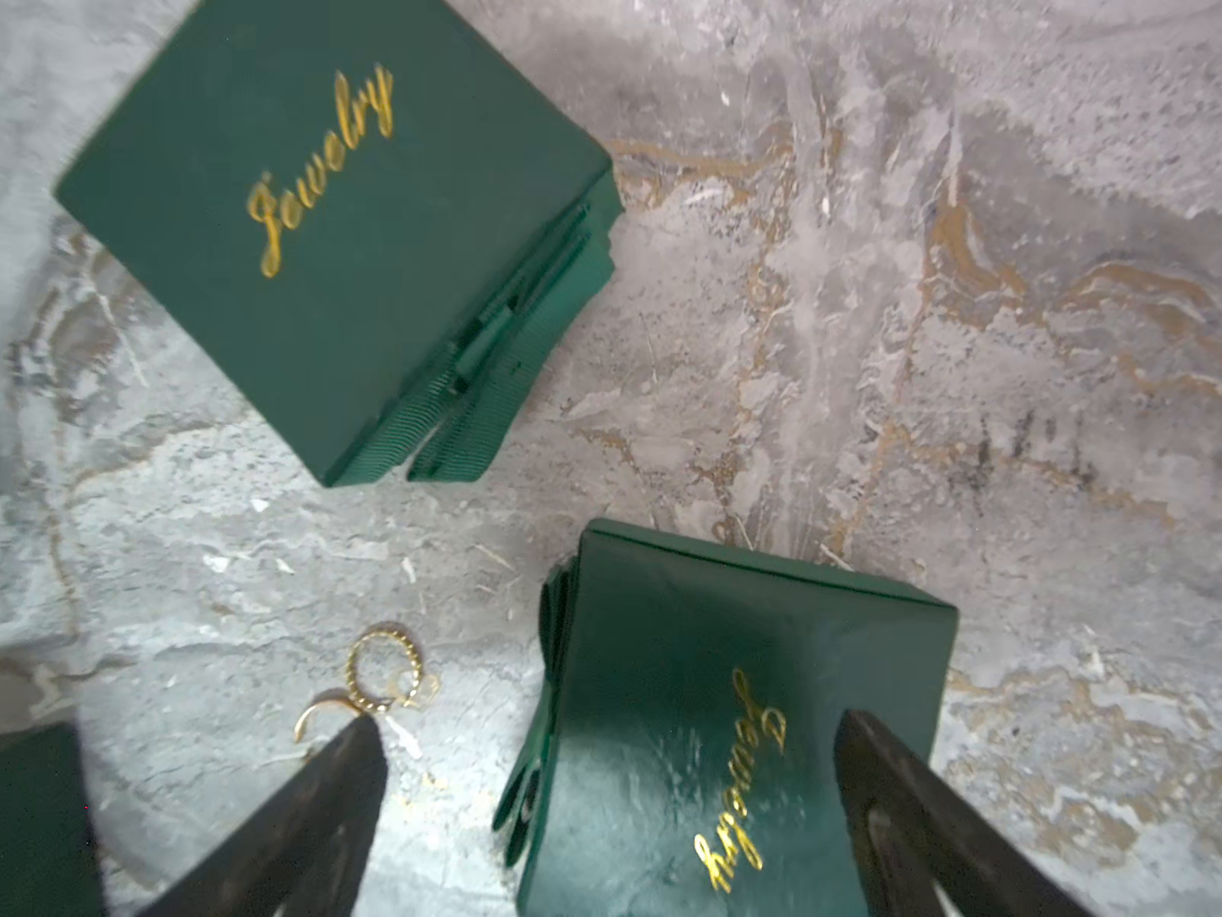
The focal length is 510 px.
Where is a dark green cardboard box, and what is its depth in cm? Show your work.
Position in the image: (334, 179)
Edge pixels: (221, 367), (504, 59)
Size in the image = √((504 − 221)² + (367 − 59)²) = 418 px
True size ≈ 8.4 cm
Distance = focal length × true size / size in the image = 510 × 8.4 / 418 = 10.2 cm
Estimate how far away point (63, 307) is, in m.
0.147
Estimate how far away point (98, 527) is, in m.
0.146
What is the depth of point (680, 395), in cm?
13.8
